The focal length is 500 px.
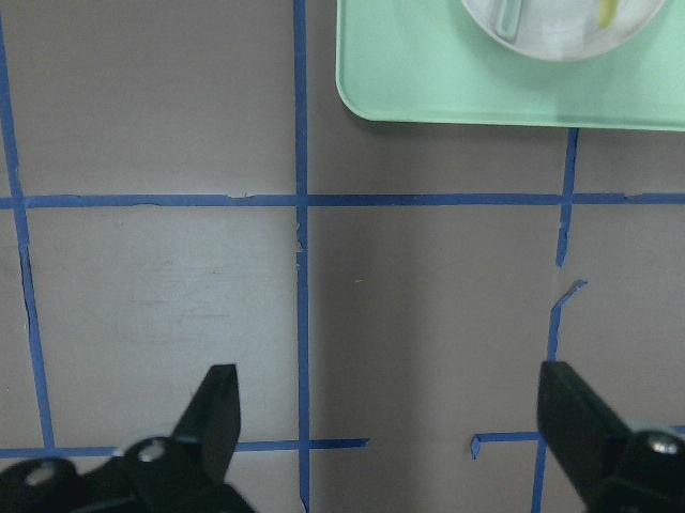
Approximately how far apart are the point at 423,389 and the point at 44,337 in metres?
0.345

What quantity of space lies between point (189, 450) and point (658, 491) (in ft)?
0.294

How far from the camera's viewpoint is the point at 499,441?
495mm

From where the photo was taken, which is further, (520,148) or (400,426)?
(400,426)

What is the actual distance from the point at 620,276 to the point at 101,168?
0.470 meters

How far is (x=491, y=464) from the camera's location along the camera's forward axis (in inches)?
19.67

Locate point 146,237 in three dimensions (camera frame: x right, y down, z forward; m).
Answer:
(-0.175, -0.015, 0.427)

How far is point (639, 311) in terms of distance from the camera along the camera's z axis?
1.559 ft

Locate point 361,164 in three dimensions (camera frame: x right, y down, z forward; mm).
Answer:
(8, -78, 429)

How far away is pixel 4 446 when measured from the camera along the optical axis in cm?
46.0

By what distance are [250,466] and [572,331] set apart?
0.333 metres

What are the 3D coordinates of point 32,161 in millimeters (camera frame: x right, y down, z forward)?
(-262, -77, 410)

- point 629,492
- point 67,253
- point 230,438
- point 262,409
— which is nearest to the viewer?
point 629,492

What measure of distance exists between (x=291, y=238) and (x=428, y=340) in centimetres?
15.9

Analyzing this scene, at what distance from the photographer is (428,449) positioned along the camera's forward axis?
49.1cm

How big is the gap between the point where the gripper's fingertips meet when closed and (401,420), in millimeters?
347

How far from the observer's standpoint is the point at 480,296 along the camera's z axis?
0.461 meters

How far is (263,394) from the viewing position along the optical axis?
46.6 centimetres

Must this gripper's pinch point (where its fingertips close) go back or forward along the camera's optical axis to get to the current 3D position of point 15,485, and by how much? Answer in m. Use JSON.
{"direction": "back", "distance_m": 0.070}

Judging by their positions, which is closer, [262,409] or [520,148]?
[520,148]

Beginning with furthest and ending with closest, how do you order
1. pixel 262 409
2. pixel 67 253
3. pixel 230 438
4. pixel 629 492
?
1. pixel 262 409
2. pixel 67 253
3. pixel 230 438
4. pixel 629 492

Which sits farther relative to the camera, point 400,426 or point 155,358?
point 400,426

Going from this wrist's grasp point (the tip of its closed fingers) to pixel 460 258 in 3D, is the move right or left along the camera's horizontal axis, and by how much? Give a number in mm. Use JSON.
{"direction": "right", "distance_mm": 87}

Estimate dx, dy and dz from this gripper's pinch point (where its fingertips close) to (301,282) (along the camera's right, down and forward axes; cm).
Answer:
(-5.6, -1.4, 28.7)

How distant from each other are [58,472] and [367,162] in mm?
363

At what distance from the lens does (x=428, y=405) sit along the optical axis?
0.481 meters

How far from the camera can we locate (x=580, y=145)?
0.438m
